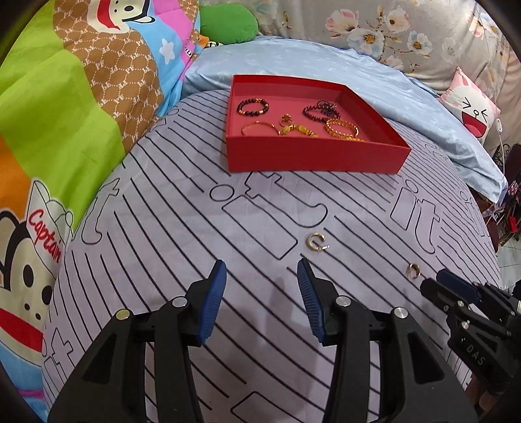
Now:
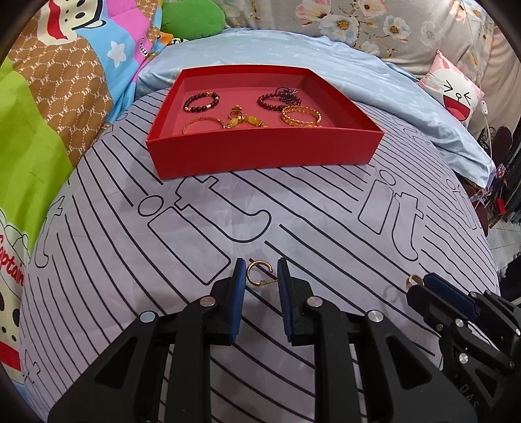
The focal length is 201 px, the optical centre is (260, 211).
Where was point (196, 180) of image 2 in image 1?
[262, 175]
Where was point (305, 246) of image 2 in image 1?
[353, 234]
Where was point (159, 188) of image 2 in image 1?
[228, 179]
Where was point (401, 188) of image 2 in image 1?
[422, 196]
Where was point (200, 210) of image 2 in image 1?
[269, 200]
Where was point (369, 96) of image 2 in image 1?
[396, 113]
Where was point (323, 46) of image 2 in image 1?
[352, 60]
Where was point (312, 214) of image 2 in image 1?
[357, 210]
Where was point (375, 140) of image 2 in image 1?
[404, 154]
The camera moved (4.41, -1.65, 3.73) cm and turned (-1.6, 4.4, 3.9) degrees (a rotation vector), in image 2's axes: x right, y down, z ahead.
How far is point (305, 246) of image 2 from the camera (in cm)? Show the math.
In image 1: (353, 234)
Lens distortion: too large to triangulate
Depth ≈ 15.4 cm
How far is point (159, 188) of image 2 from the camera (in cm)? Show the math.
In image 1: (228, 179)
Lens distortion: too large to triangulate
Depth ≈ 17.7 cm
